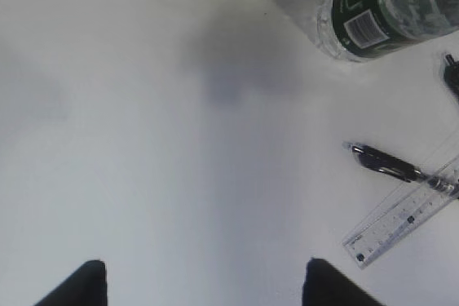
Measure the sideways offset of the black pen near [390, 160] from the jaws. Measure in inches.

Right 5.8 inches.

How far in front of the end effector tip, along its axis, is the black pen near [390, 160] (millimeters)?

203 millimeters.

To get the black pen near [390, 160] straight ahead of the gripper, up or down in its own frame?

Down.

